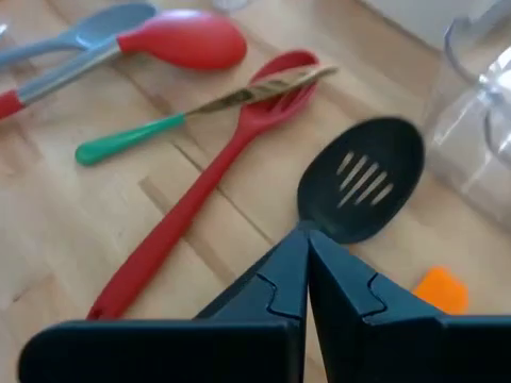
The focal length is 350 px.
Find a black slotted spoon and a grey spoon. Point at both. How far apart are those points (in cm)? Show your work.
Black slotted spoon: at (362, 175), depth ~ 26.0 cm
Grey spoon: at (121, 17), depth ~ 33.4 cm
Gap across the image ~ 26.6 cm
Depth gap = 33.4 - 26.0 = 7.4 cm
Straight-line distance = sqrt(gap across the image**2 + depth gap**2) = sqrt(26.6**2 + 7.4**2) = 27.6 cm
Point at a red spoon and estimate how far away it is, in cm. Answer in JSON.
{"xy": [190, 37], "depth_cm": 29.7}
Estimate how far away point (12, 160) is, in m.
0.300
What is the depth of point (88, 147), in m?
0.289
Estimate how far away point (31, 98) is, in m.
0.297
